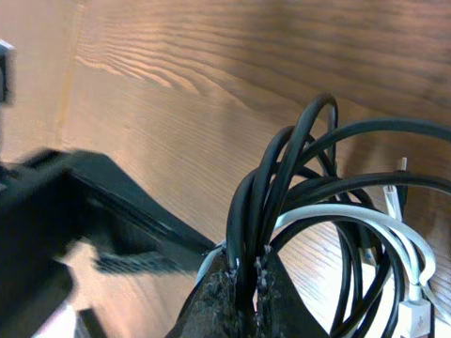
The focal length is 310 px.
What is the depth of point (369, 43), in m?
0.200
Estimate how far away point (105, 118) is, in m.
0.520
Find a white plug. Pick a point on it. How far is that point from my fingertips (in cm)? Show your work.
Where the fingertips would meet: at (239, 279), depth ≈ 9.5 cm
White plug: at (414, 310), depth ≈ 14.1 cm
Forward = object depth − fingertip depth = 14.1 − 9.5 = 4.6 cm
Right of the fingertips ≈ 8.2 cm
Down from the fingertips ≈ 3.2 cm
Straight-line distance = √(forward² + right² + down²) = √(4.6² + 8.2² + 3.2²) = 9.9 cm
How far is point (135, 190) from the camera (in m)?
0.141
